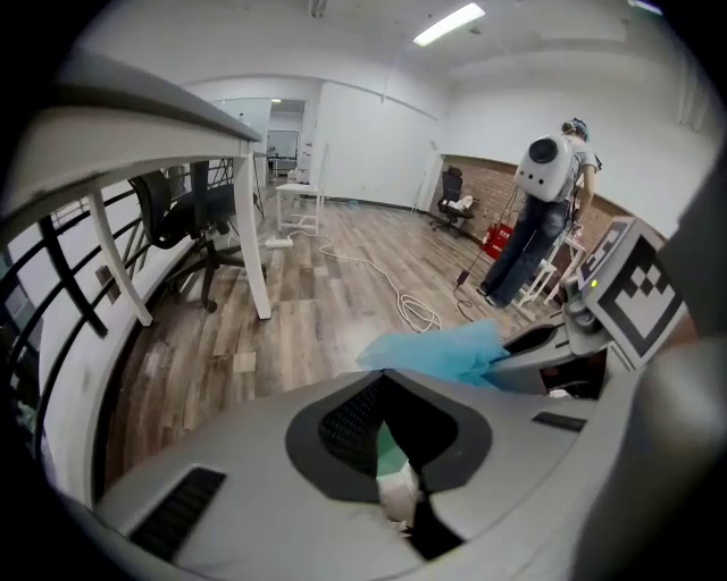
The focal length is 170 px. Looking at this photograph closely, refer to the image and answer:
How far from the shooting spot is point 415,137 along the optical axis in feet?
8.778

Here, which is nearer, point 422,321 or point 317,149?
point 422,321

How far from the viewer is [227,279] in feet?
2.799

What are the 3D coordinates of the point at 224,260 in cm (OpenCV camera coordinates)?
(-88.4, -14.8, 80.0)

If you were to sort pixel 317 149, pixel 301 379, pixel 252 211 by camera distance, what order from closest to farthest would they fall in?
pixel 252 211, pixel 301 379, pixel 317 149

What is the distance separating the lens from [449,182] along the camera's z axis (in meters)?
2.443

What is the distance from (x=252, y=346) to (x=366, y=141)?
11.064 ft

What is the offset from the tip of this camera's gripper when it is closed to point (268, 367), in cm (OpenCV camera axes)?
(-42.1, 25.6, 44.6)

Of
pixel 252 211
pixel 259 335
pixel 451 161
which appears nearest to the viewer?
pixel 252 211

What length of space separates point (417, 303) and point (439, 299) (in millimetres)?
196

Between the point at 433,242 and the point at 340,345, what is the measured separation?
1.896m

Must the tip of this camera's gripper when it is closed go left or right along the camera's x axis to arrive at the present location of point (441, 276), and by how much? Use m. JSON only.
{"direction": "right", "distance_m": 0.538}

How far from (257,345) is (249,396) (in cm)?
21.5

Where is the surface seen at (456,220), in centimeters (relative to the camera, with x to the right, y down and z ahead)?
(135.3, -112.7, 272.9)

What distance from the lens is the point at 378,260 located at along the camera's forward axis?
1418mm

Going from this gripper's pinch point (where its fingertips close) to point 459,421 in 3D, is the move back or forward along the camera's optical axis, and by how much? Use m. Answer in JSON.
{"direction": "back", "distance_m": 0.057}

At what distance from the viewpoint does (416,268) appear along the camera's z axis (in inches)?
56.91

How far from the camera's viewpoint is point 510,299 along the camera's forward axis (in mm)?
1193

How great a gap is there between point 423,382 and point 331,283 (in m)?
1.009

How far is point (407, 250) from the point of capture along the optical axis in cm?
172.7

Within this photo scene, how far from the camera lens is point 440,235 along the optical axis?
251.7cm

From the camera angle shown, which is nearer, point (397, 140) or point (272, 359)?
point (272, 359)

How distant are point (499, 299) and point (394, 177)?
9.762 feet

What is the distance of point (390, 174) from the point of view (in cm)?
299.8

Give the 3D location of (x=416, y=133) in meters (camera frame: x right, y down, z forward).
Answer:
(0.740, -2.931, 2.622)

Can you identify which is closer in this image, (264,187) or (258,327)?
(258,327)

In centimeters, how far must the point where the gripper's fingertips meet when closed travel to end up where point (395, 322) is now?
79.8
